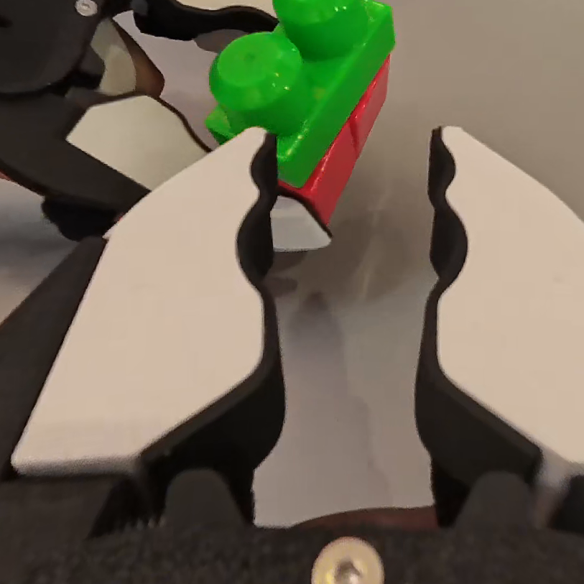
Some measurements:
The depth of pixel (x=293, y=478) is 236 millimetres.
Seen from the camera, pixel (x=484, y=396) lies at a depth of 70 millimetres.
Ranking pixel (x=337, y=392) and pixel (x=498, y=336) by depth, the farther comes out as pixel (x=337, y=392).
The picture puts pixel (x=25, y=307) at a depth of 87 millimetres.
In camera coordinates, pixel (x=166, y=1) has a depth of 184 millimetres.
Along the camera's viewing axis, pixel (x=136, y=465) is 69 millimetres out.
